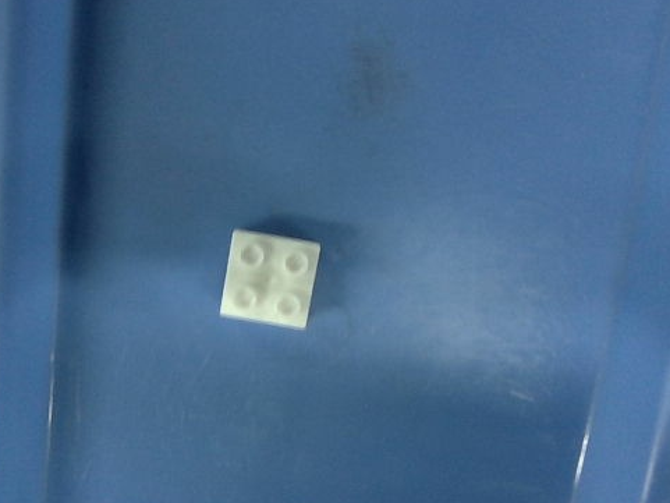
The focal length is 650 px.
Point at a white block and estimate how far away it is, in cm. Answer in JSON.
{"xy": [269, 275], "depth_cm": 23.9}
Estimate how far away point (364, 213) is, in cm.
25.5
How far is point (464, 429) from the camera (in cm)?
26.7
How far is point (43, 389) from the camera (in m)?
0.262
